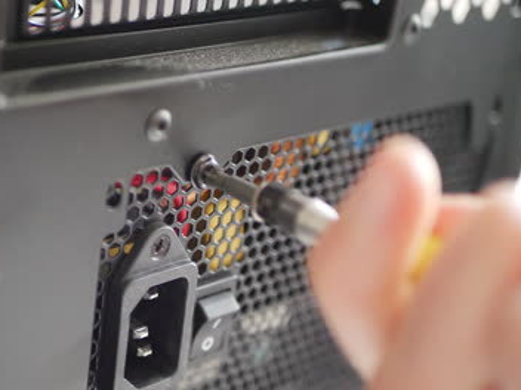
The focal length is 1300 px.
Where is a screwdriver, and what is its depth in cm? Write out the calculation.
Position in the image: (293, 210)
Edge pixels: (190, 172), (429, 263)
Size in pixels = sqrt((429 - 190)^2 + (263 - 172)^2) = 256 px
True size ≈ 5.2 cm
Depth = focal length * true size / size in pixels = 1300 * 5.2 / 256 = 26.4 cm
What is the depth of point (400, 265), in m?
0.205
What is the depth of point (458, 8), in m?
0.334
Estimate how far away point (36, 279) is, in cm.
25.6
